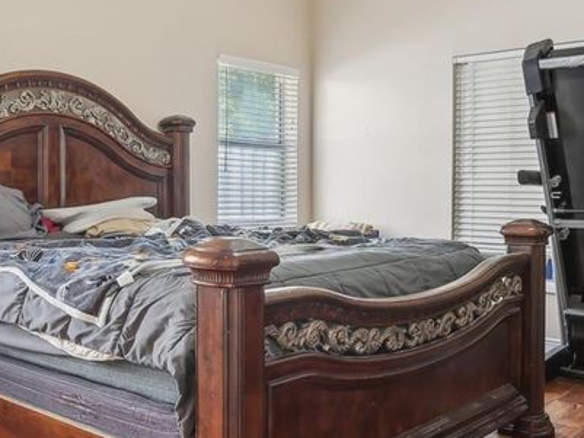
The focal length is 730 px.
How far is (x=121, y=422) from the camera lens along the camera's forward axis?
2.02m

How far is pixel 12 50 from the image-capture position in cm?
381

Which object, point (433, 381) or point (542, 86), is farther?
point (542, 86)

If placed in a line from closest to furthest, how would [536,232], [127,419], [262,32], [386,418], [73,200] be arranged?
[127,419] → [386,418] → [536,232] → [73,200] → [262,32]

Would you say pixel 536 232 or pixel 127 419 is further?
pixel 536 232

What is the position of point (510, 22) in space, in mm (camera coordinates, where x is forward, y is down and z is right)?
(4890, -1264, 1367)

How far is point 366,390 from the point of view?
2.28 m

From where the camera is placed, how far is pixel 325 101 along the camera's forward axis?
18.9 ft

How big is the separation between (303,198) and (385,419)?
351 centimetres

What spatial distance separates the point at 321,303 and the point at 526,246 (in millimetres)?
1520

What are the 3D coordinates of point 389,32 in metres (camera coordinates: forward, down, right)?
(5.40, -1.35, 0.68)

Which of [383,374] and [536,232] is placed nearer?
[383,374]

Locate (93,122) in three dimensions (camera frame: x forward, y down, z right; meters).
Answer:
(4.13, -0.56, -1.16)

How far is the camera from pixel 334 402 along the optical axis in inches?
84.4

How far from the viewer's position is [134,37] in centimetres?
449

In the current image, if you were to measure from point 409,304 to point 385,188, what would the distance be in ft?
10.2

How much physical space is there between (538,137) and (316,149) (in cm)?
221

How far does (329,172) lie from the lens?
5.74 meters

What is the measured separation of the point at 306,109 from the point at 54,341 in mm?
3911

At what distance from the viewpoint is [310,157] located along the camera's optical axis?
583 cm

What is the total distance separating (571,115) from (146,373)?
9.09 ft

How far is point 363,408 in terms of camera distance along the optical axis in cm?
227

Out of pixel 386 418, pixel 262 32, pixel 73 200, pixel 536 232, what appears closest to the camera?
pixel 386 418
